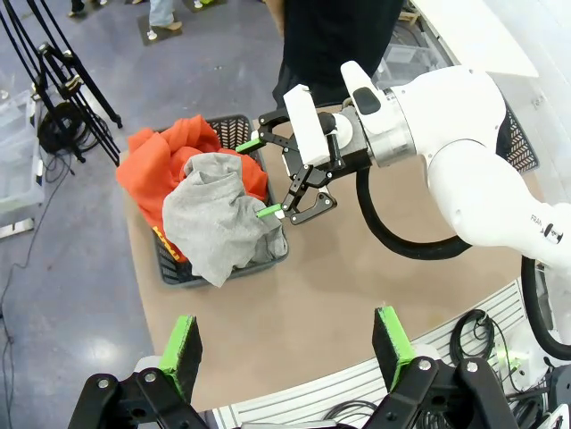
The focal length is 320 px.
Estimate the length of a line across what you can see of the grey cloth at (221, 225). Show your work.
Real size: about 18.6 cm
Edge pixels: (184, 167), (246, 264)
Apparent size = sqrt((246 - 184)^2 + (264 - 167)^2) = 115 px
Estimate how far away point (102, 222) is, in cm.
149.4
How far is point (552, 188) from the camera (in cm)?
154.9
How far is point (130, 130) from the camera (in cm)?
167.7
